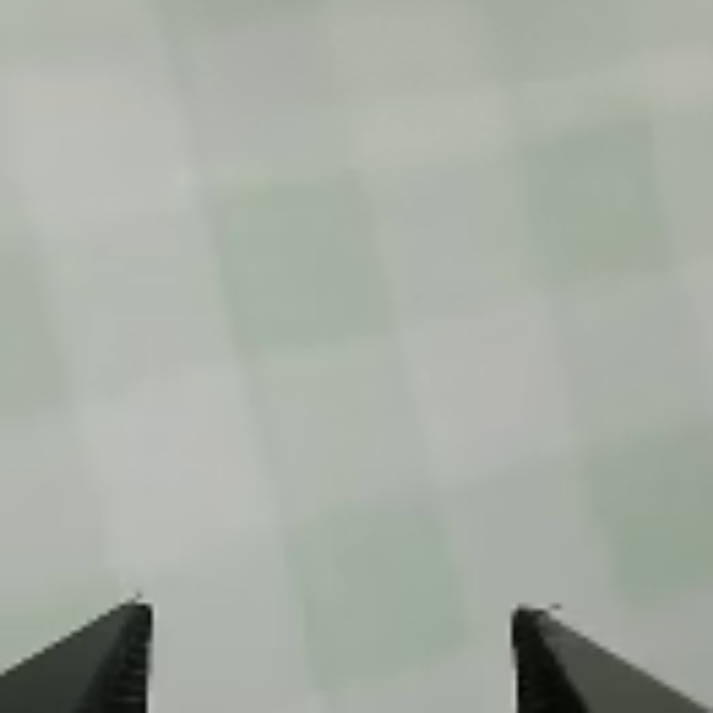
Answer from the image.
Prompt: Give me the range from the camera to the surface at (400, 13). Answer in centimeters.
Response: 33.2

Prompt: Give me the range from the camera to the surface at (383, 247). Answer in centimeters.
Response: 32.2

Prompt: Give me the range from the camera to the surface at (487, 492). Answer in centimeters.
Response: 31.9

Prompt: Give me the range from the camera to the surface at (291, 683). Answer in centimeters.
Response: 30.0

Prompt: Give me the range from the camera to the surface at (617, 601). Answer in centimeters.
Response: 32.4

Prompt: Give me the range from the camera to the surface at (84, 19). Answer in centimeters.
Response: 31.1

